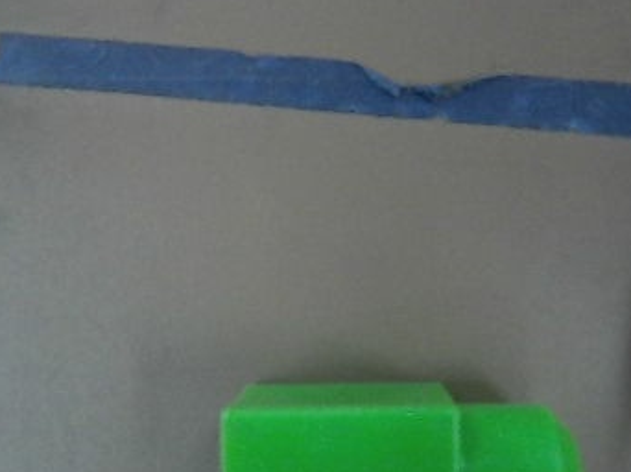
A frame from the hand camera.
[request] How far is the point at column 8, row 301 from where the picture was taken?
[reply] About 0.172 m.
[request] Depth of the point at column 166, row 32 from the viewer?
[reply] About 0.171 m.
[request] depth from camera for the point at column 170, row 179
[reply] About 0.170 m.
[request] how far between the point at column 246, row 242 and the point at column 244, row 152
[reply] About 0.018 m.
